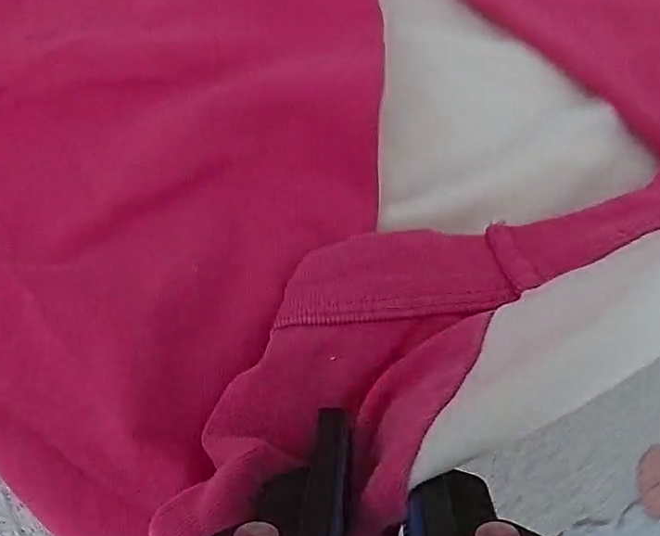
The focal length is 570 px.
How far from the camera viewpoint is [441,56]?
0.188 m

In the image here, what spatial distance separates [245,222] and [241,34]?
0.060 meters

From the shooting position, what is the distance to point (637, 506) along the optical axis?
16.7cm

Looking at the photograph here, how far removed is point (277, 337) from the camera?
0.140 meters

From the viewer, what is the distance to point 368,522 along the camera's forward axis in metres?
0.094

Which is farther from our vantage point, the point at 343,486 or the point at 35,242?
the point at 35,242

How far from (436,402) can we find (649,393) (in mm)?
115

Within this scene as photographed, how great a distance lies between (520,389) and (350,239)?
0.063 meters

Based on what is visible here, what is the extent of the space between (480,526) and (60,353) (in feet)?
0.358

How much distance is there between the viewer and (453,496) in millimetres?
86

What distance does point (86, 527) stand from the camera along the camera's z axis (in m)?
0.129

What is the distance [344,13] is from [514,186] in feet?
0.262

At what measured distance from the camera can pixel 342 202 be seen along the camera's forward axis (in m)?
0.161

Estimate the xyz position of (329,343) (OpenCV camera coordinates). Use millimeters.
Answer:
(0, 18, 138)

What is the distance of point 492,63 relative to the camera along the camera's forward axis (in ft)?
0.628

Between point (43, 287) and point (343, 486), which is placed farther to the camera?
point (43, 287)

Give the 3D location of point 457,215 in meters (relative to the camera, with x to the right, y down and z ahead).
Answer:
(0.039, -0.016, 0.173)

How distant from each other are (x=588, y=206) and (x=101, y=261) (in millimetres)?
156

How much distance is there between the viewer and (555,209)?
7.10 inches

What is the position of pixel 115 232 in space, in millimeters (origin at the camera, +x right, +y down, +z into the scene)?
(-58, -9, 146)

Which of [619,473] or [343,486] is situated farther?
[619,473]
